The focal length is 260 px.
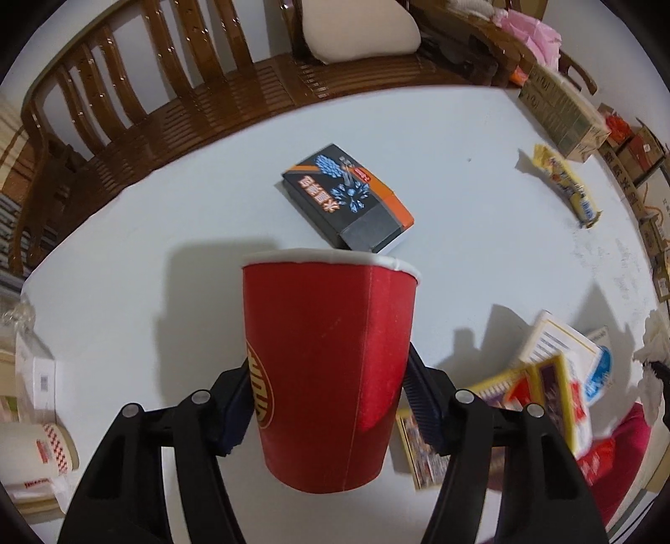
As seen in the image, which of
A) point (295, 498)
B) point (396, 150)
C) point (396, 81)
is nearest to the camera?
point (295, 498)

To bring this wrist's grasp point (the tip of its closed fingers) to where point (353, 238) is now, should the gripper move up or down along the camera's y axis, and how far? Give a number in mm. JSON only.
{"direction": "up", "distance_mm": 63}

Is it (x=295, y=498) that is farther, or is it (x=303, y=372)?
(x=295, y=498)

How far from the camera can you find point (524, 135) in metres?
0.213

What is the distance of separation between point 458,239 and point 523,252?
65 millimetres

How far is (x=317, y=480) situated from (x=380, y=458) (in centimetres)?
2.7

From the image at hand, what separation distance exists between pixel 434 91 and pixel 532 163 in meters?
0.150

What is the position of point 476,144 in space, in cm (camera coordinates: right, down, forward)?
(15.0, -14.3, 21.0)

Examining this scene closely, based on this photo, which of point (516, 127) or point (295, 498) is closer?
point (295, 498)

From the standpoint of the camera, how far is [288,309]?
2.83 inches

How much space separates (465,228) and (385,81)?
0.653m

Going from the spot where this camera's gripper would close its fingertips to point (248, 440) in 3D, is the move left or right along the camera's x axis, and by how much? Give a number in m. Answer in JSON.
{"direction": "left", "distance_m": 0.060}

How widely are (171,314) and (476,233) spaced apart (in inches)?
10.20

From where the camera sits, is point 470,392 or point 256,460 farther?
point 256,460

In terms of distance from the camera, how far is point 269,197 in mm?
205

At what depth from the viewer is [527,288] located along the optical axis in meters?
0.166

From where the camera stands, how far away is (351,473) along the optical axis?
7.2cm

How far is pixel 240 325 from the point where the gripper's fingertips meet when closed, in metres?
0.081

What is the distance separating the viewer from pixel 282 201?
203mm

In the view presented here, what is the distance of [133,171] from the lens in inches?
21.96

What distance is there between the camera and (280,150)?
22.1cm

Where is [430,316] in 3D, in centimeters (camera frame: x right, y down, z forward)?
(6.7, 2.5, 16.8)

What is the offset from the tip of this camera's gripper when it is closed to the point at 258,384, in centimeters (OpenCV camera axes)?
(-2.5, 0.0, -5.2)

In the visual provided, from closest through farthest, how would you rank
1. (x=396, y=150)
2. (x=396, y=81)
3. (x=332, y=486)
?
(x=332, y=486) → (x=396, y=150) → (x=396, y=81)

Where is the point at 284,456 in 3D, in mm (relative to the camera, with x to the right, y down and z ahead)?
(-17, 61, 73)

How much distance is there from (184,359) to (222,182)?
162 mm

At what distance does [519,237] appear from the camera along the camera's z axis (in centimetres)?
17.8
